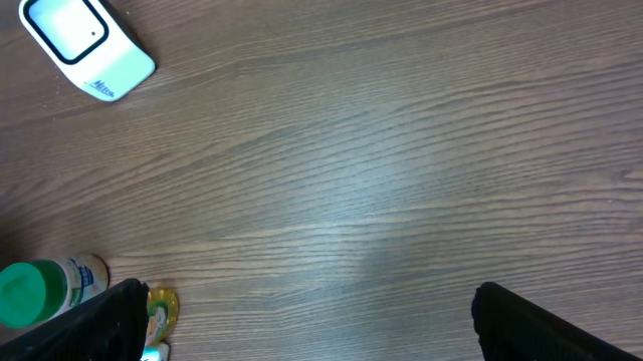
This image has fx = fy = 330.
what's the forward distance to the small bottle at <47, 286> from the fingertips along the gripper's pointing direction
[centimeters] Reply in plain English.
Along the tool axis, the small bottle at <47, 286> sits beyond the tool tip by 18.6 cm.
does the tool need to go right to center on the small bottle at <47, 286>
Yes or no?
No.
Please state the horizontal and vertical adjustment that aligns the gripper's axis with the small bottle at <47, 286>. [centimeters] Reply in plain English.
The in-plane displacement from the gripper axis to the small bottle at <47, 286> amounts to 28.5 cm left and 17.1 cm down.
